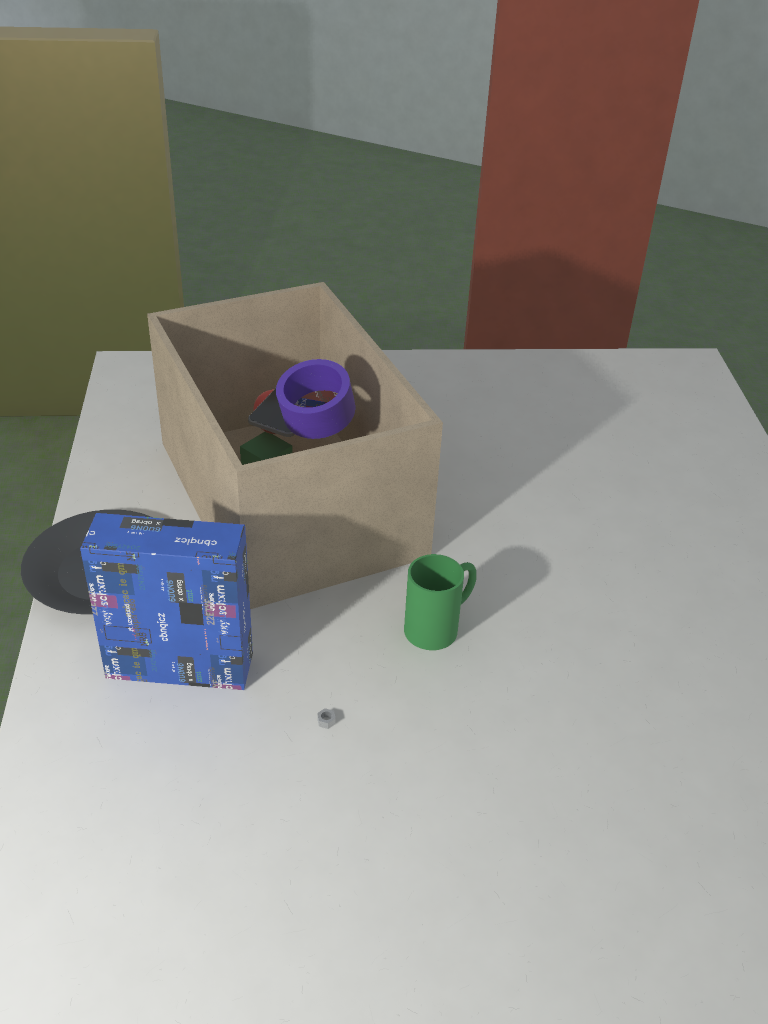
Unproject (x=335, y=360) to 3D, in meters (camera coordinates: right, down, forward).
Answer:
(-0.071, -0.221, 1.562)

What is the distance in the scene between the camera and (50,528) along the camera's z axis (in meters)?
1.418

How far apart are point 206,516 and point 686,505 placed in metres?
0.680

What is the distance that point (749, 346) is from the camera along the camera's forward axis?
3.669m

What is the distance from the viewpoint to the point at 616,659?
1305 mm

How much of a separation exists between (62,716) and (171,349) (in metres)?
0.489

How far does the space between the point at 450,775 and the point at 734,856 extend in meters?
0.302

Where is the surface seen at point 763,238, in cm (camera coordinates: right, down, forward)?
(153.1, -110.4, 433.0)

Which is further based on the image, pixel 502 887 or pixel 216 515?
pixel 216 515

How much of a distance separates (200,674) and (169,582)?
145 millimetres

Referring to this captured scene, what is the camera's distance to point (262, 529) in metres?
1.274

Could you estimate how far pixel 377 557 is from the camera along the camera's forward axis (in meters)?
1.389

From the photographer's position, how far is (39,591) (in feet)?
4.375

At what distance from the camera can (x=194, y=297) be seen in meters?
3.788

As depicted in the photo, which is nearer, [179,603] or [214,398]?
[179,603]

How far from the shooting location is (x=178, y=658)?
47.98 inches

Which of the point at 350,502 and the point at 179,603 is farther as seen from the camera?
the point at 350,502
